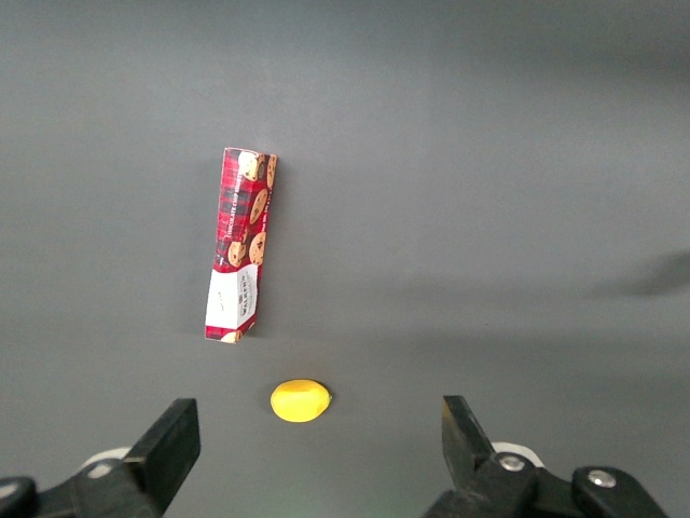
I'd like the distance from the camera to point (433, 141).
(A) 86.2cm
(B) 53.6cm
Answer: (B) 53.6cm
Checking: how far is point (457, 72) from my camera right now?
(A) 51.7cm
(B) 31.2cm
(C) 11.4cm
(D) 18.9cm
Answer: (A) 51.7cm
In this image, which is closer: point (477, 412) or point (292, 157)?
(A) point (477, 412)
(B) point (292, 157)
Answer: (B) point (292, 157)
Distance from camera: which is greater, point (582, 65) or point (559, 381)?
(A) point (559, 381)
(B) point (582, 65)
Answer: (A) point (559, 381)
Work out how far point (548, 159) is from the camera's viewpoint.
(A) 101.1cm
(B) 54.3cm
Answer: (B) 54.3cm
